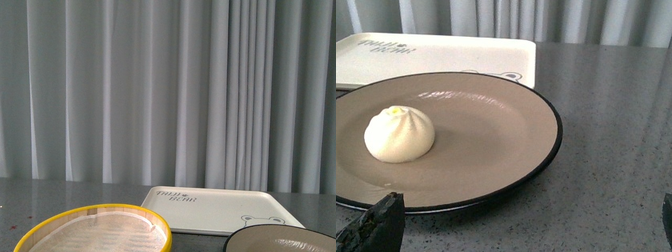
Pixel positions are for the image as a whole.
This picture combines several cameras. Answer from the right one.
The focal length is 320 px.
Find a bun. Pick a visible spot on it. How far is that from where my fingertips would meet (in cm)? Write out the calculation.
Where the fingertips would meet: pixel (526, 202), depth: about 10.0 cm
Bun: pixel (398, 134), depth: about 25.3 cm
Ahead = object depth - fingertip depth = 25.3 - 10.0 = 15.3 cm
Right of the fingertips: about -8.9 cm
Down from the fingertips: about -2.0 cm
Distance = sqrt(ahead^2 + right^2 + down^2) = sqrt(15.3^2 + (-8.9)^2 + (-2.0)^2) = 17.8 cm
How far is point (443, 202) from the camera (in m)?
0.194
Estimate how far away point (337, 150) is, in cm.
25.8
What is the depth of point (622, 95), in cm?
45.6
